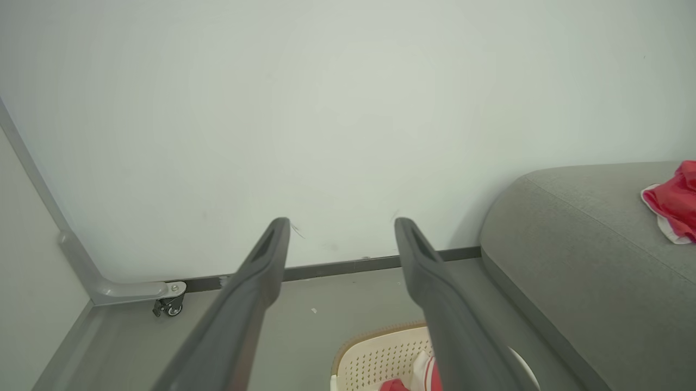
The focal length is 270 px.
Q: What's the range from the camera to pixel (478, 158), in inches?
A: 26.2in.
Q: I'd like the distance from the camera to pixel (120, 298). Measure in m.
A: 0.579m.
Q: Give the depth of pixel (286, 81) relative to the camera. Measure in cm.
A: 50.1cm.
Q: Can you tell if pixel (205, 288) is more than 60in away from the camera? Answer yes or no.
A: No.
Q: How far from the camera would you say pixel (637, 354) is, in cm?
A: 37.7cm.
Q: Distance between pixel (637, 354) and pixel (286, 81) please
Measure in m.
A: 0.729m.
